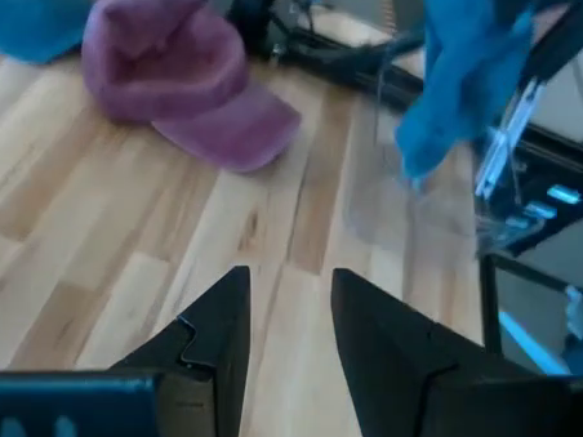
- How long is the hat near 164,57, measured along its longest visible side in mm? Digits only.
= 247
